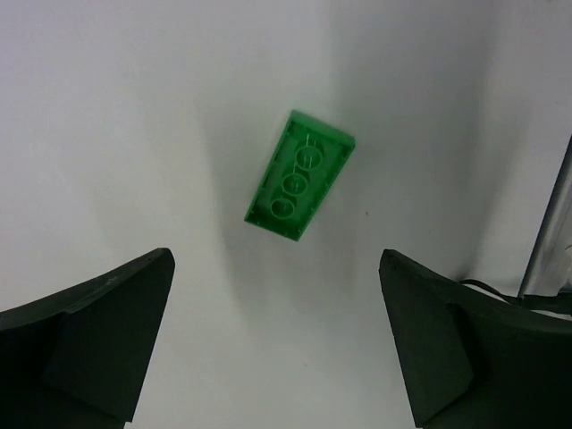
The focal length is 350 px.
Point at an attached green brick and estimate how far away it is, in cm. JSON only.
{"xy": [313, 151], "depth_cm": 16.5}
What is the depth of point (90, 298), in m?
0.094
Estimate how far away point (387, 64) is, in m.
0.145
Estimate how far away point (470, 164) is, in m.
0.166
